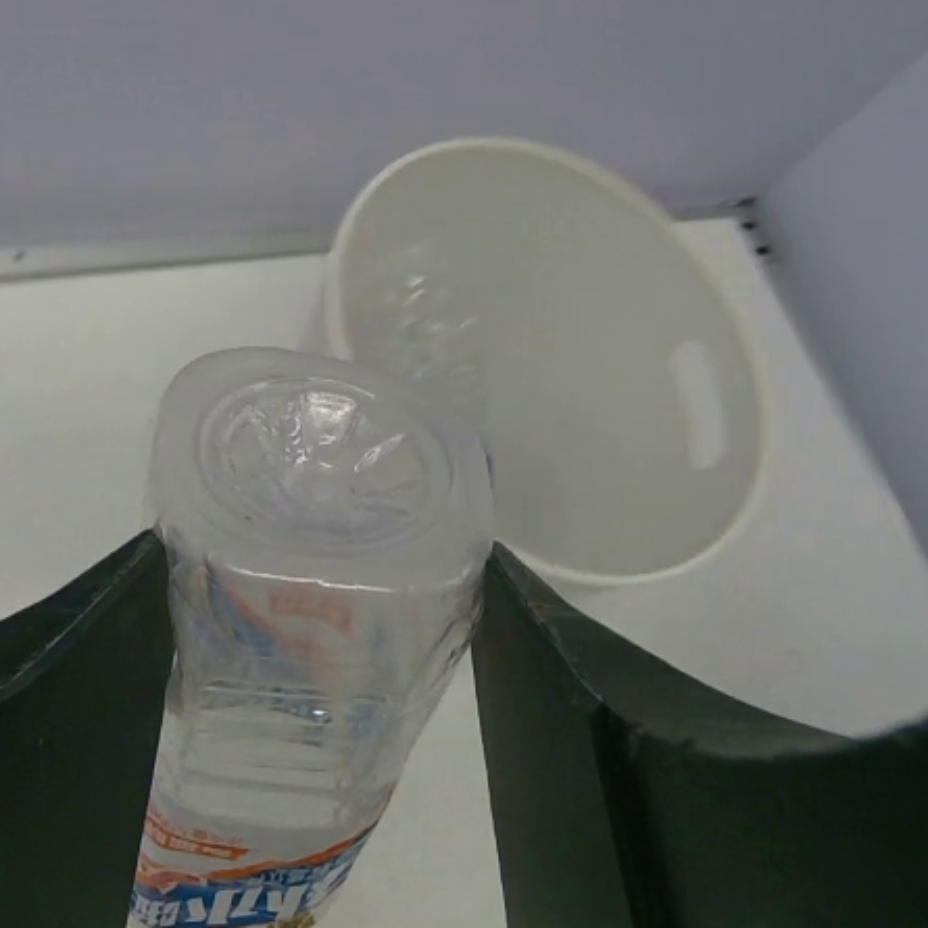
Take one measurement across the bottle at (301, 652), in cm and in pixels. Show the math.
Real span ≈ 4.8 cm
Edges: (178, 647), (458, 659)
Apparent span = √((458 - 178)² + (659 - 647)²) = 280 px
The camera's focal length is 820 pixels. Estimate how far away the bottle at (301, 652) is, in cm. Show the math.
Distance from the camera = focal length · real span / apparent span = 820 · 4.8 / 280 = 14.1 cm
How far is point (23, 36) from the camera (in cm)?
39.5
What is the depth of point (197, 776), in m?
0.153
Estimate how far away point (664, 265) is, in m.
0.366
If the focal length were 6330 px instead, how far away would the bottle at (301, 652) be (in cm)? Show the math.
Distance from the camera = focal length · real span / apparent span = 6330 · 4.8 / 280 = 108.5 cm
